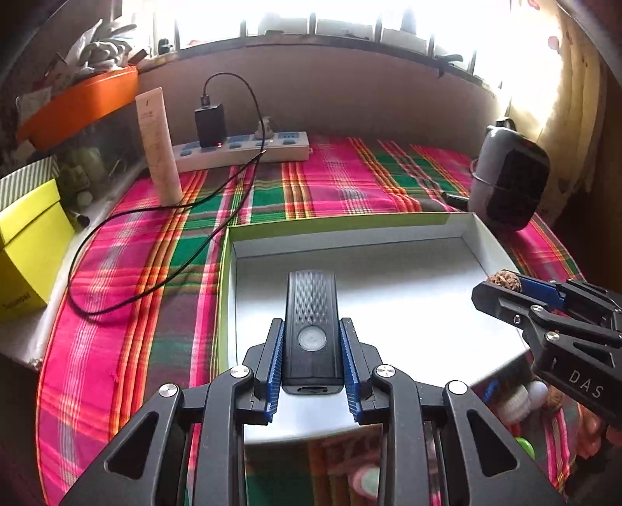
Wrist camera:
- how much further back is the tabletop seen at (334, 175) compared to the shallow white box seen at (472, 234)
Reply in plain English.
- Relative to the camera, the tabletop seen at (334, 175) is deeper than the shallow white box seen at (472, 234) by 0.094 m.
- distance from camera to the point at (140, 287)? Reply in plain English.
- Seen from the camera, the point at (140, 287) lies at a depth of 0.172 m.
- Is the point at (392, 328) located more distant from the camera compared to the point at (182, 97)?
- Nope.
- Out of the point at (199, 371) and the point at (321, 461), which one is the farther away? Reply in plain English.
- Seen from the camera, of the point at (199, 371) and the point at (321, 461) the further one is the point at (199, 371).
- If I'm looking through this camera, how far away is the point at (280, 264)? Reply in plain English.
- Along the camera's viewing axis, the point at (280, 264) is 0.194 m out.
- Estimate how far from the lens the point at (189, 365) is. Reply in plain English.
- The camera is separated from the point at (189, 365) by 0.137 m.
